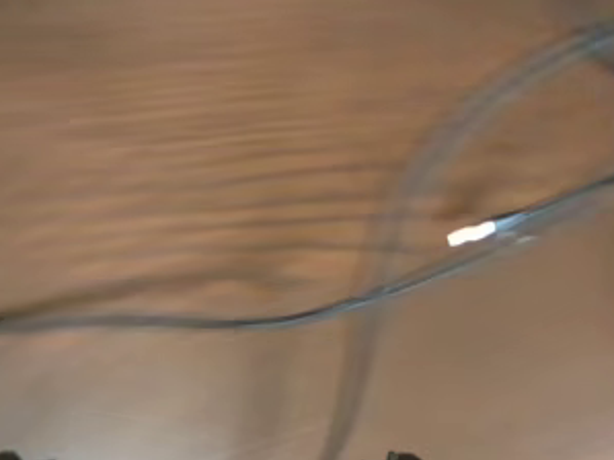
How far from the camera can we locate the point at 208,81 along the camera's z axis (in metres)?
0.369

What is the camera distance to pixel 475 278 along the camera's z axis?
439 mm

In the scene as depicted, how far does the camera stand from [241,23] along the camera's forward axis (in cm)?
38.3

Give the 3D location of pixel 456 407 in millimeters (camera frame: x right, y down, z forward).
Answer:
(90, 109, 422)

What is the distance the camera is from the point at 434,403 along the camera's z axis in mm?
414

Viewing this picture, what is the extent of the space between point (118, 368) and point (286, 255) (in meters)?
0.113

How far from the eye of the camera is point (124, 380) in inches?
12.94

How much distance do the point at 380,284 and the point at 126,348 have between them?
15.7 cm

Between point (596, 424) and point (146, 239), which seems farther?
point (596, 424)

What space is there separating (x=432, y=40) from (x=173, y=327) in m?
0.248

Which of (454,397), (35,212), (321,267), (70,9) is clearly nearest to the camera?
(35,212)

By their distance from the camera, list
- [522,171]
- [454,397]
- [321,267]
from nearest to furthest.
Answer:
1. [321,267]
2. [454,397]
3. [522,171]

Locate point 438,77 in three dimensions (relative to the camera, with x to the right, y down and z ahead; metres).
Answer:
(0.081, -0.096, 0.444)

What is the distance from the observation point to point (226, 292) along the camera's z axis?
360mm

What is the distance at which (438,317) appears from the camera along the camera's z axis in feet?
1.387

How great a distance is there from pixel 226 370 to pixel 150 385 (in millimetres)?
43

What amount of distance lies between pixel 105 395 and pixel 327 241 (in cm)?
15.2

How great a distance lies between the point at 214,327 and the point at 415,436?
0.143 meters

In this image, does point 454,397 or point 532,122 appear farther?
point 532,122

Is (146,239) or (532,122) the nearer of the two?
(146,239)

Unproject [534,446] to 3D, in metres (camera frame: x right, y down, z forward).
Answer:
(0.143, 0.139, 0.446)

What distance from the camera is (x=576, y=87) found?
49.8 cm

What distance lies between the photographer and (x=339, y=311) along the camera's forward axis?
15.40 inches
